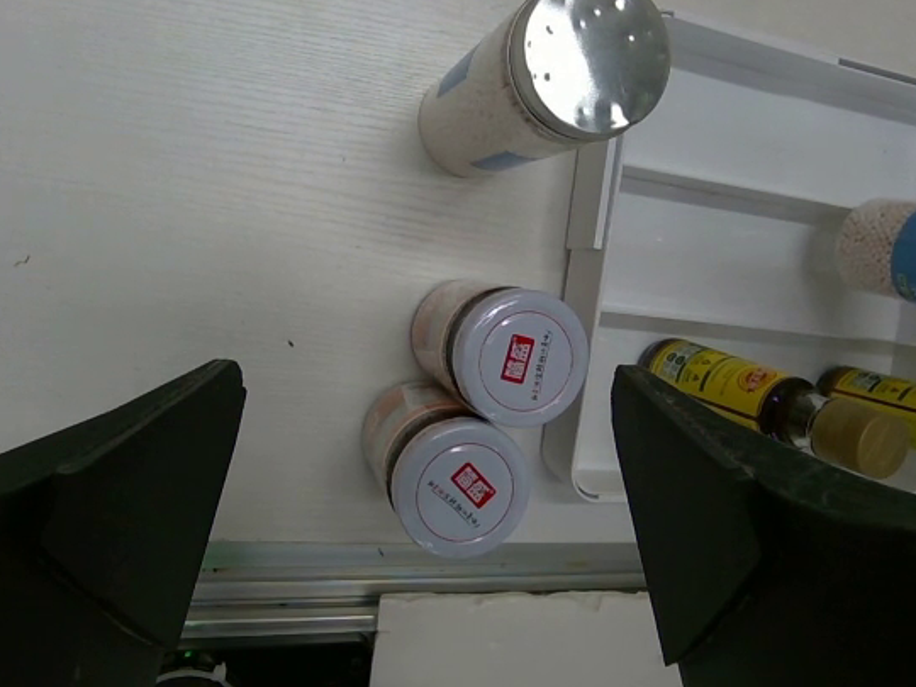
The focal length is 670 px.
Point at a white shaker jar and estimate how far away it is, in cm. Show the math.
Pixel: (574, 67)
Edge pixels: (496, 29), (596, 140)
Apparent size = sqrt((596 - 496)^2 + (140 - 29)^2) = 149 px
Actual size: about 5.5 cm
Distance = focal length * actual size / apparent size = 670 * 5.5 / 149 = 24.7 cm
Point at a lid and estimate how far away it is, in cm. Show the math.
Pixel: (462, 484)
Edge pixels: (411, 537), (510, 438)
Apparent size = sqrt((510 - 411)^2 + (537 - 438)^2) = 140 px
Actual size: about 6.0 cm
Distance = focal length * actual size / apparent size = 670 * 6.0 / 140 = 28.7 cm
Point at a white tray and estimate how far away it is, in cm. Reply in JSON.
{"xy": [706, 216], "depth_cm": 41.4}
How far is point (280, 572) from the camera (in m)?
0.368
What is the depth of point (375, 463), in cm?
33.0
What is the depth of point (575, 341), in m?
0.299
